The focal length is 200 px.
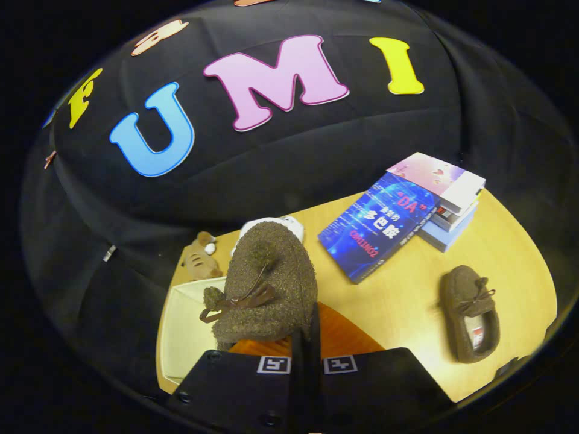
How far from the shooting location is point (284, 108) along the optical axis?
50.2cm

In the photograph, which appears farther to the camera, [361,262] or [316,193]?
[316,193]

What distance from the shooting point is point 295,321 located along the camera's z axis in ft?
0.32

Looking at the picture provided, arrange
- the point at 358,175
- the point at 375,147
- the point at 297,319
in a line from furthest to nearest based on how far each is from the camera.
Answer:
the point at 358,175 > the point at 375,147 > the point at 297,319

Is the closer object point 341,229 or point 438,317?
point 438,317

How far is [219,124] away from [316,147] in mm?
317

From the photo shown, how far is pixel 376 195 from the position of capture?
0.45 m

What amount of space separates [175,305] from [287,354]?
38.4cm

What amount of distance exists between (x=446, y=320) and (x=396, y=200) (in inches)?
12.56

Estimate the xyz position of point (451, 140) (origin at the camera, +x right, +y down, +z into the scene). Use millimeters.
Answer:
(685, -397, 578)

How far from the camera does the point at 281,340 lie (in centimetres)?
8.7

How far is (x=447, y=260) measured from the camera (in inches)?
12.68

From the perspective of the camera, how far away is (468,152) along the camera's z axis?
1.916ft

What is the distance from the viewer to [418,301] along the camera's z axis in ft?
0.94

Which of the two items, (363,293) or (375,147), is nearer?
(363,293)

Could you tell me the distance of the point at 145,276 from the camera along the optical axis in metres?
0.83

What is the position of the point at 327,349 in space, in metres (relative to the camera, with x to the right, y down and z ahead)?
(0.015, 0.069, 0.069)

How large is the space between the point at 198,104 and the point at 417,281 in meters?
0.78

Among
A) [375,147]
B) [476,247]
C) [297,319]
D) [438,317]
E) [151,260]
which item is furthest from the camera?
[151,260]

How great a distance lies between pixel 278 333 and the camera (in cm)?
8.8

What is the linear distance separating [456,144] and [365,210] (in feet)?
2.23

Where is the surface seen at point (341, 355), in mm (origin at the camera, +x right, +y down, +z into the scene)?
(20, 69, 63)

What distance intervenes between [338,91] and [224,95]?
0.34 metres
